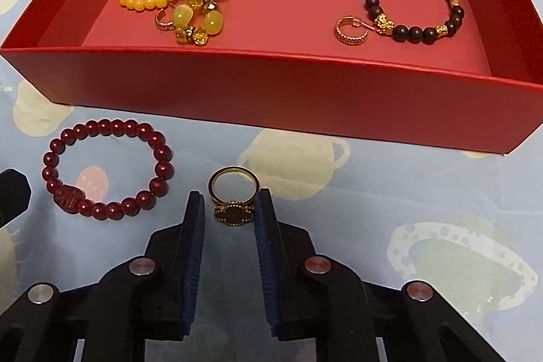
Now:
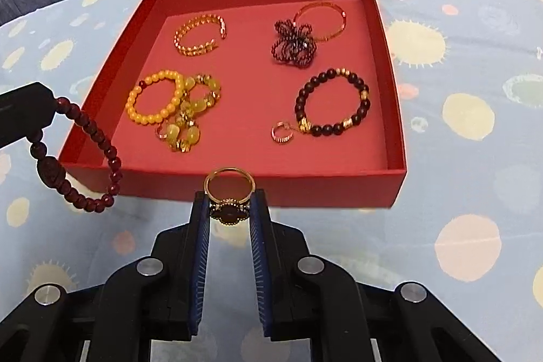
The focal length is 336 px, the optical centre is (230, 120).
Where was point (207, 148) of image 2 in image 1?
[235, 39]
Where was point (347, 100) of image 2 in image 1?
[433, 5]
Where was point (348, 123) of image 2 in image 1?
[442, 30]
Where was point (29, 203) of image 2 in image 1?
out of view
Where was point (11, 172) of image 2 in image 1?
out of view
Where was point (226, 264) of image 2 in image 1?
hidden
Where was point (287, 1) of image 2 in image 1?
out of view
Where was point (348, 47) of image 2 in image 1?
out of view
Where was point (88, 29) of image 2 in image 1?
out of view
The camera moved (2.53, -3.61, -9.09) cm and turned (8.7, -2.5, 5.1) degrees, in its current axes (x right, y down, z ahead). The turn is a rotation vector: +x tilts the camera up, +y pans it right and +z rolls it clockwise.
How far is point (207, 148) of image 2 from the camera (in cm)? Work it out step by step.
In image 1: (235, 39)
Lens distortion: small
With the camera's turn undone = (235, 39) rotated by (-8.7, 2.5, -5.1) degrees = (245, 91)
Shift in y = 91 - 148 = -57 px
Pixels from centre = 91 - 120 = -29 px
Depth = (focal length * move down - pixels from centre * move ahead) / shift = (336 * (-3.61) - (-29) * (-9.09)) / (-57) = (-1212.96 - 263.61) / (-57) = -1476.57 / (-57) = 25.9 cm
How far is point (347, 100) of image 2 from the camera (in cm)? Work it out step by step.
In image 1: (433, 5)
Lens distortion: too large to triangulate
Depth by eye ≈ 25.4 cm
